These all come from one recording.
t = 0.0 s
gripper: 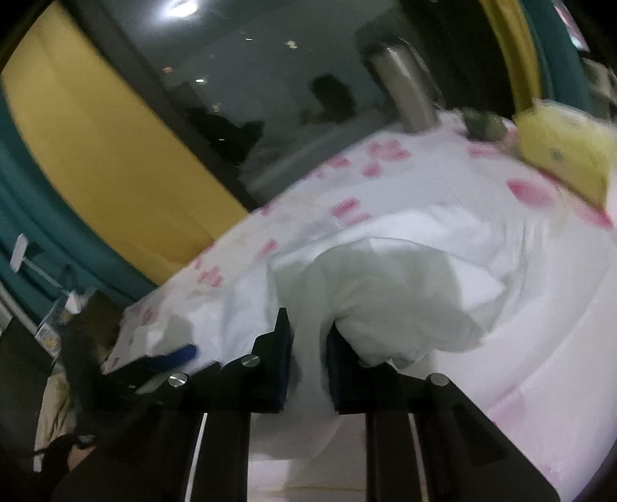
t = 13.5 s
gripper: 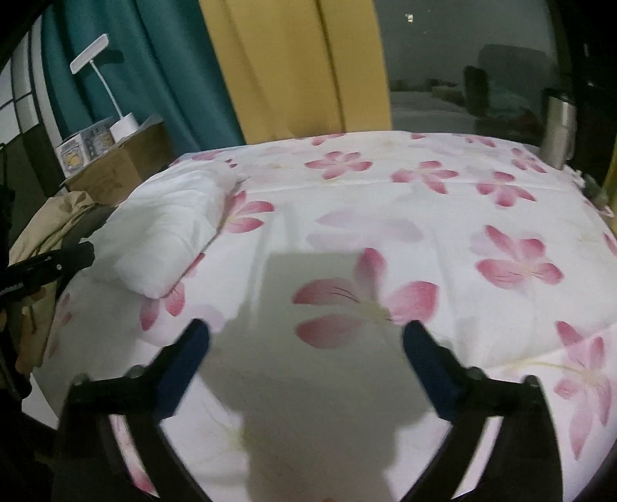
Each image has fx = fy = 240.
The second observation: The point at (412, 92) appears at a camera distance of 493 mm.
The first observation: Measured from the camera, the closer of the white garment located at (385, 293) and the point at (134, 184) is the white garment located at (385, 293).
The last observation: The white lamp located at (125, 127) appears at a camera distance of 426 mm.
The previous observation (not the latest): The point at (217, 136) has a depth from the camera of 515 mm.
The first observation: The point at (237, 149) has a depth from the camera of 552 mm.
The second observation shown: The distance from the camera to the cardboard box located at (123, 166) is 373 mm.
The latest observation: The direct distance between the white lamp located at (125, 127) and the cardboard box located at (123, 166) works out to 186 mm.
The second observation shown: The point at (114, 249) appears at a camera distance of 204 mm.
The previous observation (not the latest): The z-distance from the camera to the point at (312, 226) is 308 mm.
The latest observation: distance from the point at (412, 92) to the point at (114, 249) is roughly 741 mm
